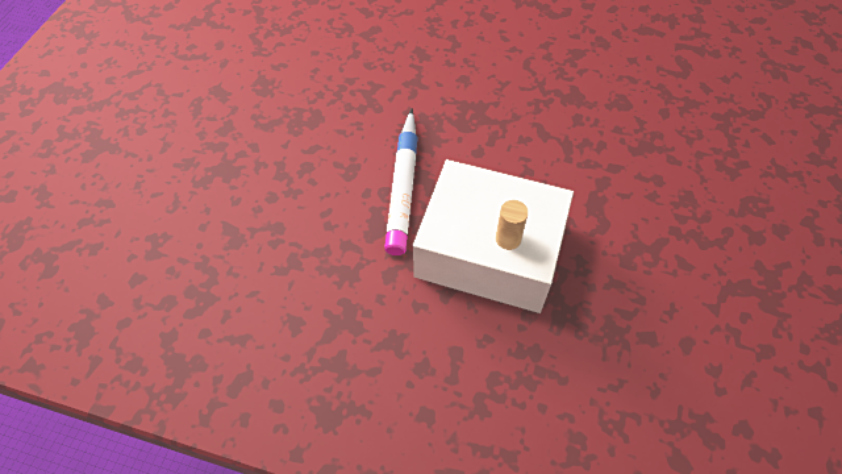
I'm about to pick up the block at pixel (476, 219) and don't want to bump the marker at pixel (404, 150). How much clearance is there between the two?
About 1.0 centimeters

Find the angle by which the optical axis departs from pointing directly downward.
About 32°

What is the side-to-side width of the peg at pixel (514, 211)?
About 1.5 centimeters

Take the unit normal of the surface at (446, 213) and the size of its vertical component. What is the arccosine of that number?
About 0°

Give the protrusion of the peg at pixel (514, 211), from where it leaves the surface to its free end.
About 2.8 centimeters

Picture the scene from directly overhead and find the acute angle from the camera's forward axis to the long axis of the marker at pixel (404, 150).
About 5°

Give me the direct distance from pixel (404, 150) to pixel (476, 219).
About 8.7 centimeters

